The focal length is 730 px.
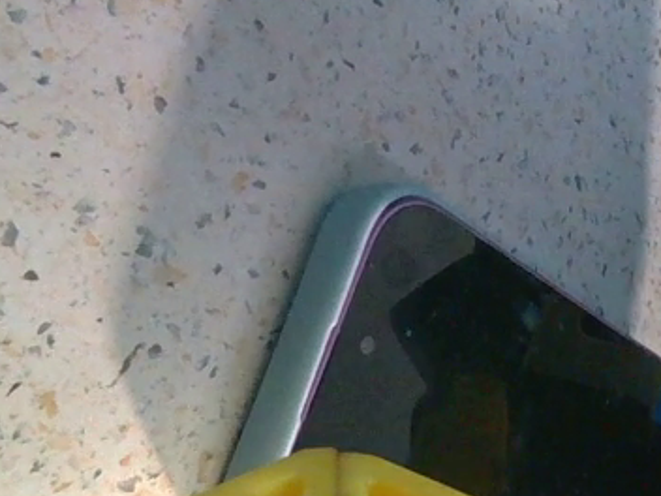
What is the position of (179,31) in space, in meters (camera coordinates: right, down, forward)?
(-0.023, -0.033, 0.110)

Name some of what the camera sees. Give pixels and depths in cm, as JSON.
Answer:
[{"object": "phone", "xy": [532, 399], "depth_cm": 15.4}]

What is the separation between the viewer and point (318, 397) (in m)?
0.12

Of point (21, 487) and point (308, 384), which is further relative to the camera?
point (308, 384)

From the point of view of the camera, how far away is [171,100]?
109 millimetres

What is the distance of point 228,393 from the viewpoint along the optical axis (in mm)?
119

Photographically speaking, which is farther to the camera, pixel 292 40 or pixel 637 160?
pixel 637 160

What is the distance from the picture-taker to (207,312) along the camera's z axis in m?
0.12

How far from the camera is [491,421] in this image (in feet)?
0.48

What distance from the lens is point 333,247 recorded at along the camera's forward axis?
12.6cm

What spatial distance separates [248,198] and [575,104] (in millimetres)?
110

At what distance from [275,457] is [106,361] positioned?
3.1 centimetres

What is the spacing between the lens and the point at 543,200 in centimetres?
18.3

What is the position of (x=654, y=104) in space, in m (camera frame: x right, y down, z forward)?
(0.101, -0.045, 0.227)

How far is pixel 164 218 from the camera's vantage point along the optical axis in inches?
4.32

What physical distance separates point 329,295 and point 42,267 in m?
0.05

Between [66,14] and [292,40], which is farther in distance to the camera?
[292,40]

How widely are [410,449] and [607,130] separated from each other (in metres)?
0.12
